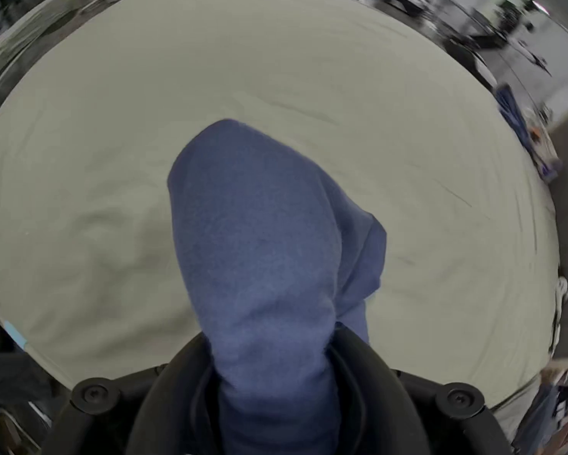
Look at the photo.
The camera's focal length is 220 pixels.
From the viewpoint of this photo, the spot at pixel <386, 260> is 22 cm away.
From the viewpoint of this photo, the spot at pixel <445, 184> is 28 cm away.
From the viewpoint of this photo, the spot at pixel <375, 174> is 25 cm away.
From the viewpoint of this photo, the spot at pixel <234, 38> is 28 cm away.
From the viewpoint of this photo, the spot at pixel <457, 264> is 24 cm away.
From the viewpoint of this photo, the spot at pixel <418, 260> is 23 cm away.
